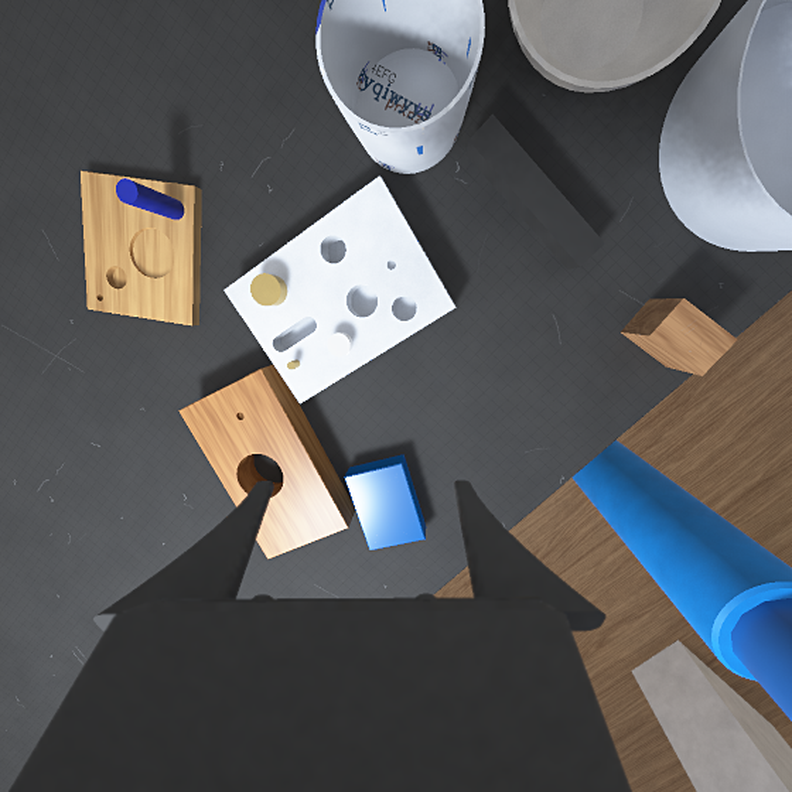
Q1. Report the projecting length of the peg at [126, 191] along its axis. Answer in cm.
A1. 4

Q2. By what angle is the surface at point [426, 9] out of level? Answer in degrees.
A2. 86

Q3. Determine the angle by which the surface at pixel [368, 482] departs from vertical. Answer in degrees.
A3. 90

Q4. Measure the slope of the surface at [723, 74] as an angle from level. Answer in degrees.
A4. 85

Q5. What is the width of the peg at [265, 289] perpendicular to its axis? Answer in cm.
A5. 2

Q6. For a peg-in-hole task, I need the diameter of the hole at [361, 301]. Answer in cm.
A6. 2

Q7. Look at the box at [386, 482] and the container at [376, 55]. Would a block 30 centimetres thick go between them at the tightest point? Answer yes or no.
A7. No.

